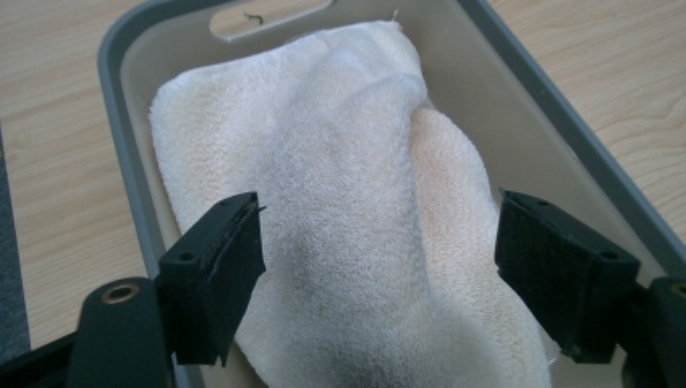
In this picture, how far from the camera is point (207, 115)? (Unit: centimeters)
17.2
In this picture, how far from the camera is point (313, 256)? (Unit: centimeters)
11.6
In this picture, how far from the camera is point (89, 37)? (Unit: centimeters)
29.1
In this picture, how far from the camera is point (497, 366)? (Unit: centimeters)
10.8
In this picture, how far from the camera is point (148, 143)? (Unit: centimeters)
16.9
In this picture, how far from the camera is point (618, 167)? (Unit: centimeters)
15.0
